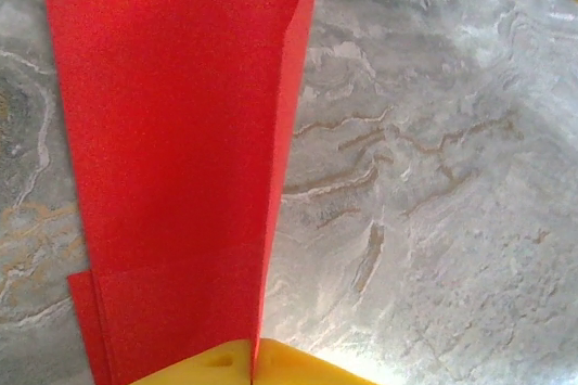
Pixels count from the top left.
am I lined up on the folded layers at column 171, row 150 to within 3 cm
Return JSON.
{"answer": false}
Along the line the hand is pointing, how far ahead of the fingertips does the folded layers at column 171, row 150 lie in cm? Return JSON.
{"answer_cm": 3.9}
